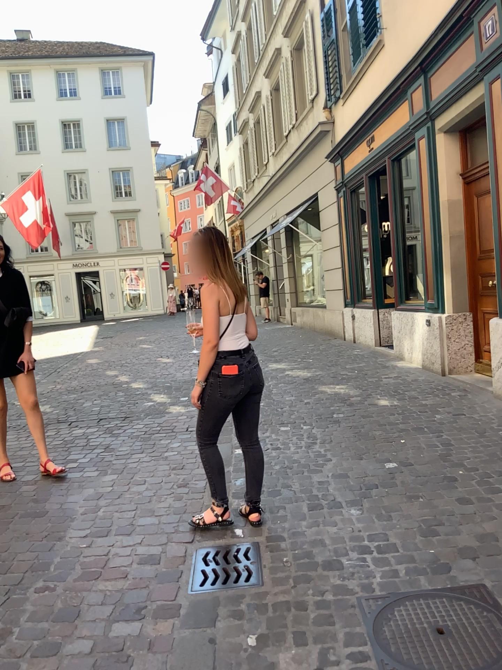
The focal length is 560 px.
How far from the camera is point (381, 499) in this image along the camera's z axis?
3.08 metres

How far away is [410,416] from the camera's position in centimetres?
467

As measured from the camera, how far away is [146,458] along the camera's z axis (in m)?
4.11

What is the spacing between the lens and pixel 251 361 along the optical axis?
9.45ft

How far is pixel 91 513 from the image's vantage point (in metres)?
3.21

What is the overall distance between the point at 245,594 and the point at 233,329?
1193 millimetres

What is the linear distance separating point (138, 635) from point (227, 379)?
1179 mm

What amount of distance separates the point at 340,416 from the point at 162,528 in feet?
7.65

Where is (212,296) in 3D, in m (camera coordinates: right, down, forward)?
(-0.20, -0.19, 2.83)

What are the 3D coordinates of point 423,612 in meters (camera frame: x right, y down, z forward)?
(0.64, 1.04, 2.07)

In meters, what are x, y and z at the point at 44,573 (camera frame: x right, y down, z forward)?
(-0.95, 1.10, 2.56)

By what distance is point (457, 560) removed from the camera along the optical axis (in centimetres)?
240

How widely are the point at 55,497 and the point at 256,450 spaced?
4.70 feet

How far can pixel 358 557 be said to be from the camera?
2.50m

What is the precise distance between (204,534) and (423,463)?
5.07 feet

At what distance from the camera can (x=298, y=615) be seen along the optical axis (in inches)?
83.6

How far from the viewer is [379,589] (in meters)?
2.25

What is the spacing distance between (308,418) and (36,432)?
2246 millimetres
